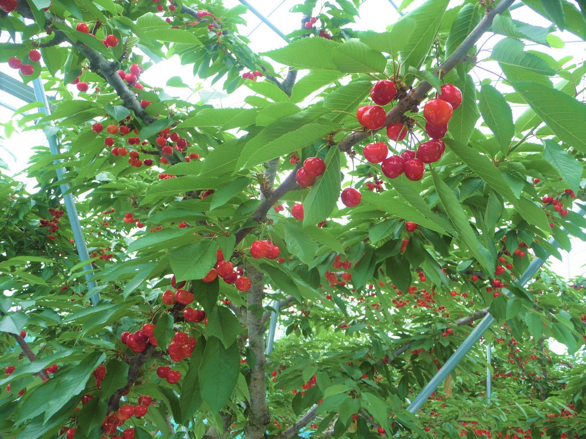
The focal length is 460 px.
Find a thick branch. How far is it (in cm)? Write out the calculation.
Position in the image: (29, 353)
Edge pixels: (11, 332), (46, 379)
Apparent size = √((46 - 11)² + (379 - 332)²) = 59 px
True size ≈ 12.3 cm
Depth = focal length × true size / apparent size = 460 × 12.3 / 59 = 95.9 cm
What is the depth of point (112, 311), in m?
0.671
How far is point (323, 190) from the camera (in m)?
0.487
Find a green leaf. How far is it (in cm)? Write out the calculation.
Position in the image: (461, 223)
Edge pixels: (431, 169), (491, 271)
Apparent size = √((491 - 431)² + (271 - 169)²) = 118 px
True size ≈ 12.1 cm
Depth = focal length × true size / apparent size = 460 × 12.1 / 118 = 47.2 cm
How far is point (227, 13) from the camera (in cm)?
129.8
